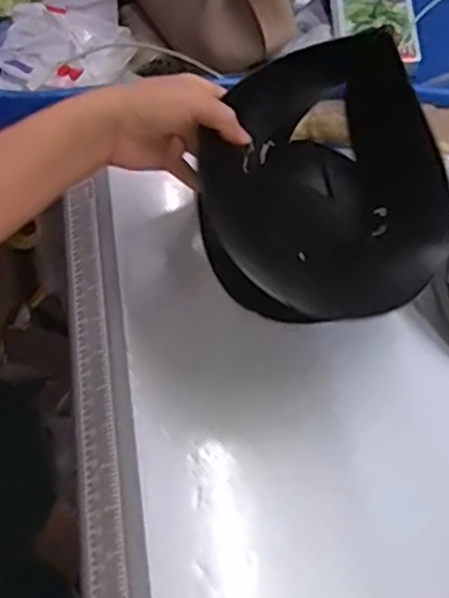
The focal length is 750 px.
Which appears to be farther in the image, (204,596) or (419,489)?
(419,489)

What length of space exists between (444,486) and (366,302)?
0.464 ft

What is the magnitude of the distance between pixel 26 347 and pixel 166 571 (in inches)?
31.60

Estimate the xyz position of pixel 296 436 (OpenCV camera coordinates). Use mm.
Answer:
(45, 88, 531)

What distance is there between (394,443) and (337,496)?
5.3 cm

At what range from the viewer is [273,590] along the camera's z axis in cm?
48.2

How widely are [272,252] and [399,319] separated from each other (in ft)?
0.47

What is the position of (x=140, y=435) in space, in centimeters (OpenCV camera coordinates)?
(-5.5, 8.5, 49.7)

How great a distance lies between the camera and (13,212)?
0.45 metres

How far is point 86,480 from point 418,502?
0.689ft

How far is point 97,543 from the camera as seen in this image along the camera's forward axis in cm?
47.7

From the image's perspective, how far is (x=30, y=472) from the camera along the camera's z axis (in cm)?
121.3

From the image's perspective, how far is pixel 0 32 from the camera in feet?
2.54

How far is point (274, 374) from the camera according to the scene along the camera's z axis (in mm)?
550

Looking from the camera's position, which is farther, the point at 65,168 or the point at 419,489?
the point at 419,489

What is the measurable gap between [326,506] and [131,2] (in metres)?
0.60

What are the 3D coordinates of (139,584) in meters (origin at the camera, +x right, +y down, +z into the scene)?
(-0.051, 0.160, 0.462)

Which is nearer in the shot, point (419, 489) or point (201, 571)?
point (201, 571)

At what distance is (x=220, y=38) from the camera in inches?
30.25

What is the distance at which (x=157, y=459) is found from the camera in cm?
49.4

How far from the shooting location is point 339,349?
0.56 m
